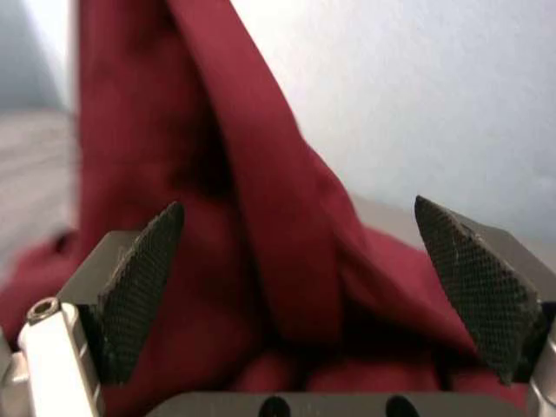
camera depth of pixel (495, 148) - 43.6 centimeters.
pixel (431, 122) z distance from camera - 46.8 centimeters.
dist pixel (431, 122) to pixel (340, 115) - 15.5 centimeters.
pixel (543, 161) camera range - 41.3 centimeters.
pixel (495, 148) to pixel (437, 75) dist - 12.6 centimeters.
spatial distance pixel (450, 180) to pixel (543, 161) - 12.0 centimeters.
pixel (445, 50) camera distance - 43.2 centimeters.
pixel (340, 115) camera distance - 53.7 centimeters.
